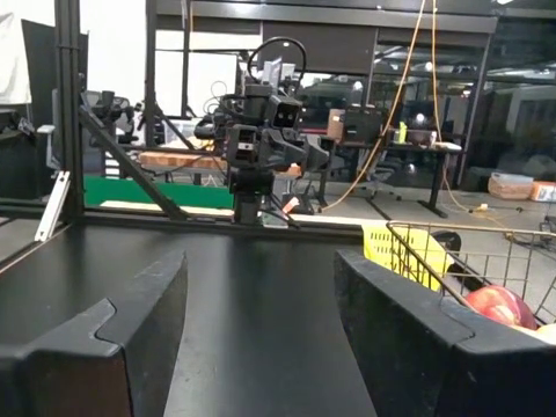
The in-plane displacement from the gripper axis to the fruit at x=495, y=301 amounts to 27 cm to the right and 18 cm down.
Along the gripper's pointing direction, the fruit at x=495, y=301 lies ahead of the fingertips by 25 cm.
